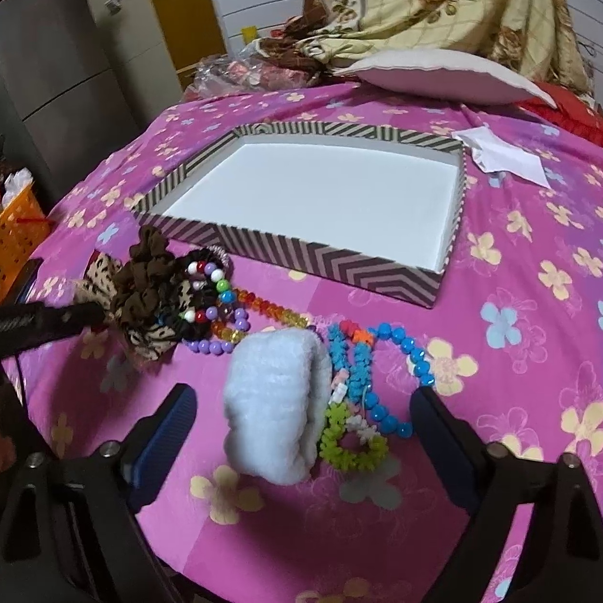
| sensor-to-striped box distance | 6.9 inches |
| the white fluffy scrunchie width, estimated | 2.1 inches |
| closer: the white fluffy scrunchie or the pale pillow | the white fluffy scrunchie |
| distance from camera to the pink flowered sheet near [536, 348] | 6.1 inches |
